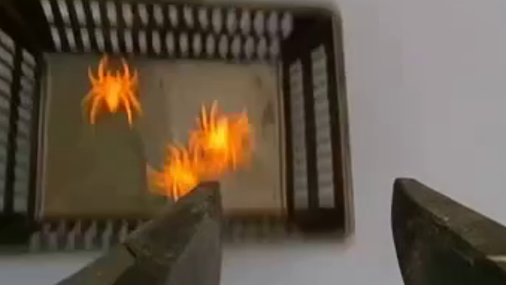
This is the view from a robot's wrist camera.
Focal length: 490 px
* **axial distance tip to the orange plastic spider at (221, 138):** 0.140 meters.
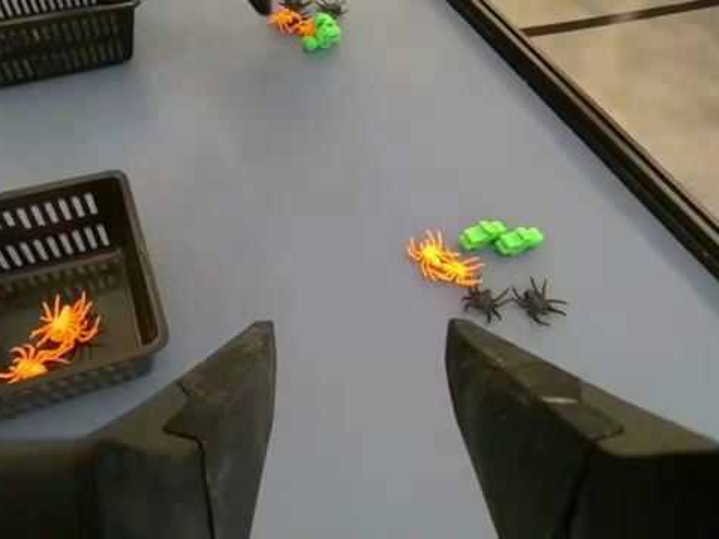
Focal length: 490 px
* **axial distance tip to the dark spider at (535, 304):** 0.183 meters.
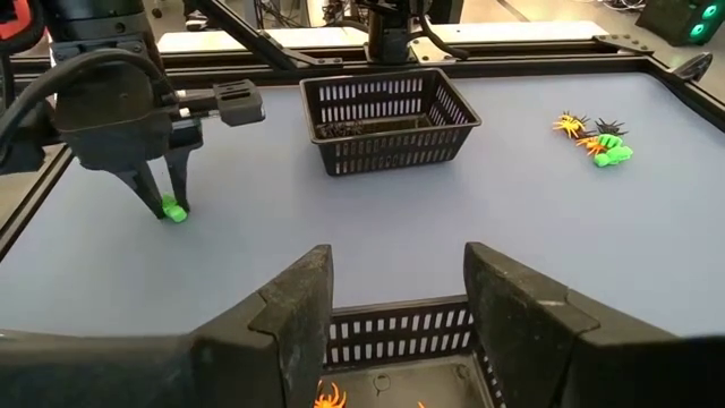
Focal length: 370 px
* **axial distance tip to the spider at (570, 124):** 0.326 meters.
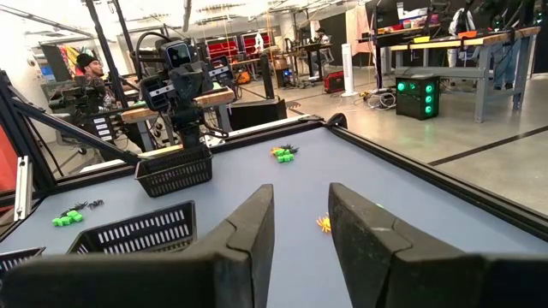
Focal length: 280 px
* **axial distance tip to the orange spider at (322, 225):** 0.228 meters.
